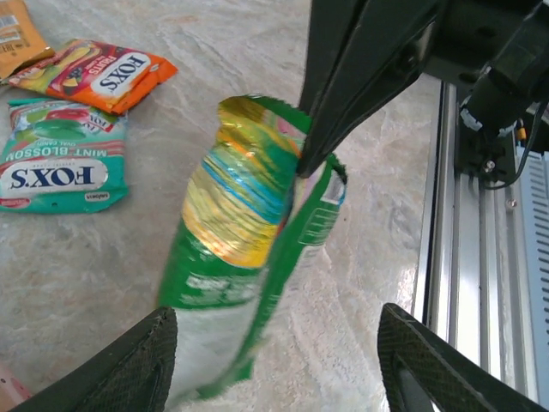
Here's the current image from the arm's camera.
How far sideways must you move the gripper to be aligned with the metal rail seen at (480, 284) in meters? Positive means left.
-0.206
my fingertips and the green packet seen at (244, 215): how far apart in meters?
0.041
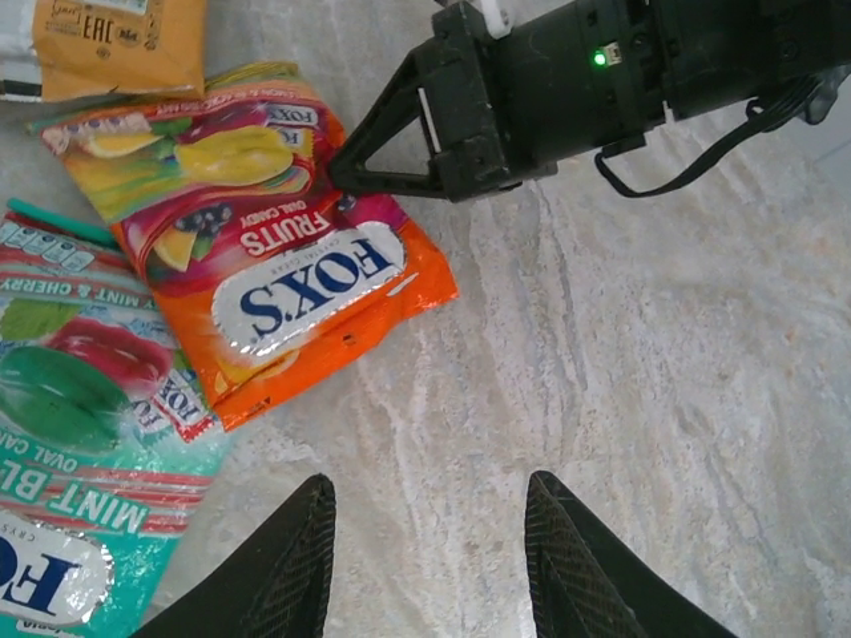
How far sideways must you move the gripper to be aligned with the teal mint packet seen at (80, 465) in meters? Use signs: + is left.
0.130
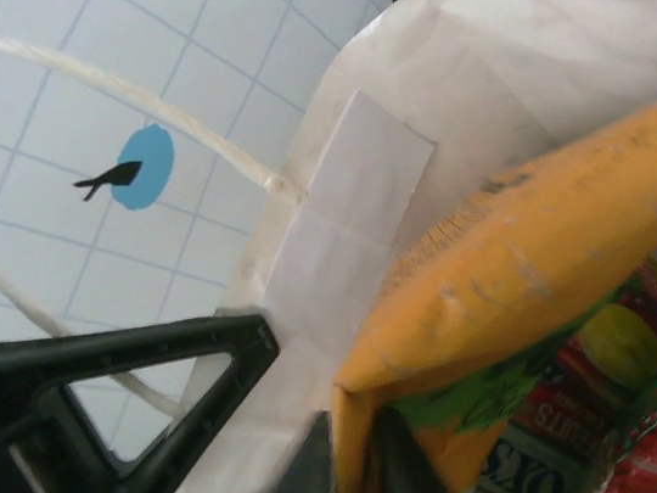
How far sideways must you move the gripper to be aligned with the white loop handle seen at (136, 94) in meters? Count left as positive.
0.200
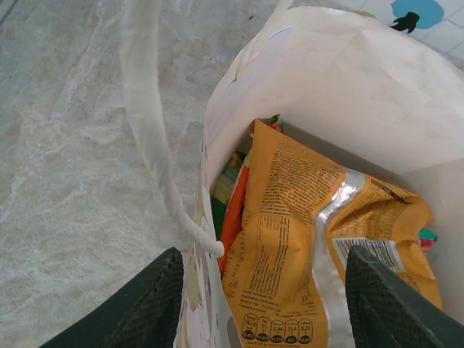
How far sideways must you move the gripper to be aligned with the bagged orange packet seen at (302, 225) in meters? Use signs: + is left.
-0.025
